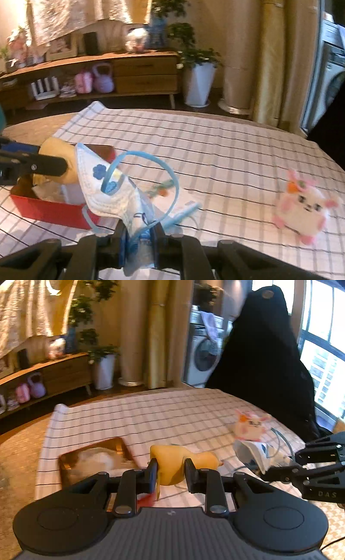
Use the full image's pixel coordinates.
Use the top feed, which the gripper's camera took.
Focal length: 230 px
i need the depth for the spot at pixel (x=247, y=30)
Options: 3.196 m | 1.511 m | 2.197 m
1.511 m
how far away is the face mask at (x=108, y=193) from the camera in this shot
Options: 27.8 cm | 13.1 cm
13.1 cm
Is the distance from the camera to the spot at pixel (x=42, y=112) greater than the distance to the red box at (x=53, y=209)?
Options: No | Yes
Yes
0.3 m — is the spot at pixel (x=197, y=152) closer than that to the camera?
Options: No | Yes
No
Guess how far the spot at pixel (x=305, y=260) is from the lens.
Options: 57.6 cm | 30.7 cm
30.7 cm
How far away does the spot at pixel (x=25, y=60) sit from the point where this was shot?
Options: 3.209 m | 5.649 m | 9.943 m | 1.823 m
1.823 m
